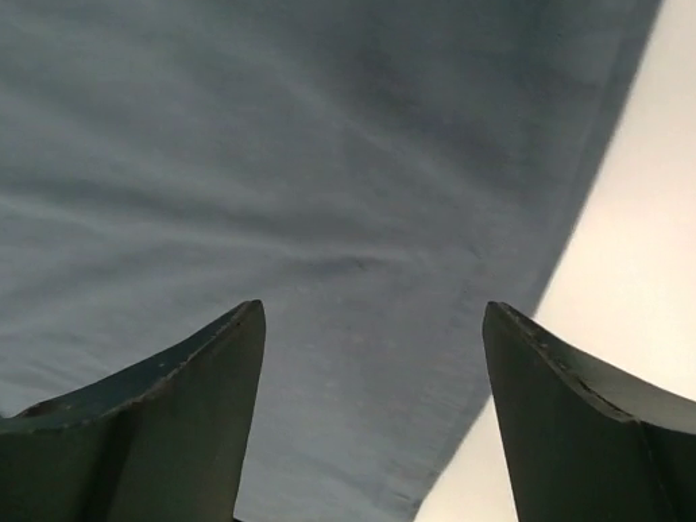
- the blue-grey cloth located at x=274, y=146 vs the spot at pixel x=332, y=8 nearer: spot at pixel x=332, y=8
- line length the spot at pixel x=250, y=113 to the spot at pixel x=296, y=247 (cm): 5.8
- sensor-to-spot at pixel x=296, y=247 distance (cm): 23.0
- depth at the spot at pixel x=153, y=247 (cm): 25.5
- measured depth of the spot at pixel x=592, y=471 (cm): 7.5
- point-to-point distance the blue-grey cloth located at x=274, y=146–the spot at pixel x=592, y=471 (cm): 16.6
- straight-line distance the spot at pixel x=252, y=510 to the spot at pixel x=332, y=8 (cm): 31.0
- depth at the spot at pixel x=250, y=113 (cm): 20.5
